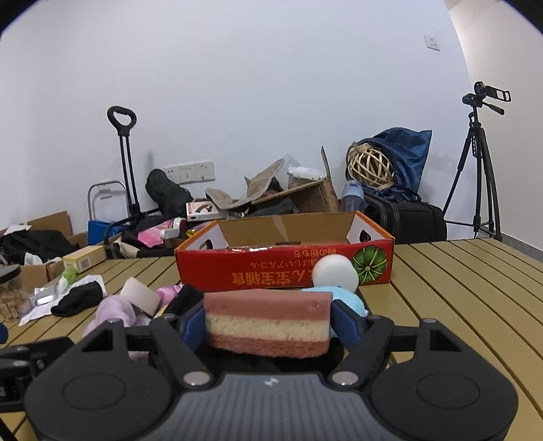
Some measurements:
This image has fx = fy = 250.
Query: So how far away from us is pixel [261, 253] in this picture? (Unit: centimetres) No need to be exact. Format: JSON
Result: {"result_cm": 36}
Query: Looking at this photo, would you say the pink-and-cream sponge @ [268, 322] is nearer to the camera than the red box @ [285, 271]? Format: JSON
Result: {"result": true}
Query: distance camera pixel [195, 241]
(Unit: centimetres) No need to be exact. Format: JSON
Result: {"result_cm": 45}
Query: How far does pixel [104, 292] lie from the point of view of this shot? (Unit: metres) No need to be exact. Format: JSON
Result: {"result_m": 0.40}
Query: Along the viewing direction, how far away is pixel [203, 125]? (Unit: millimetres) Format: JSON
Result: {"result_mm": 1027}
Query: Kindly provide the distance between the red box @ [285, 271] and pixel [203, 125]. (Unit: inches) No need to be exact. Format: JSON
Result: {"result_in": 37}
